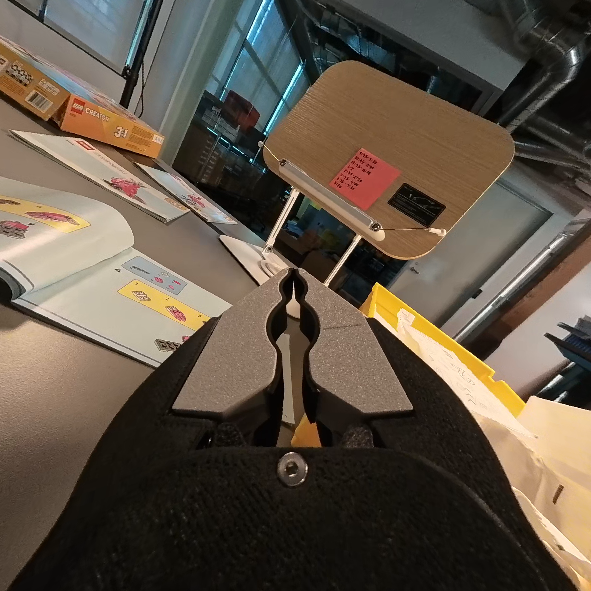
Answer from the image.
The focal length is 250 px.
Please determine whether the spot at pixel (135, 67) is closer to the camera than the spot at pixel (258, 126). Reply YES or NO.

YES

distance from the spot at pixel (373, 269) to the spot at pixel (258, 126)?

around 139.3 inches

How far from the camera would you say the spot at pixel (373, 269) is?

around 164.3 inches

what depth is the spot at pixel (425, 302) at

around 149.8 inches

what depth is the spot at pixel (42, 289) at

around 6.5 inches

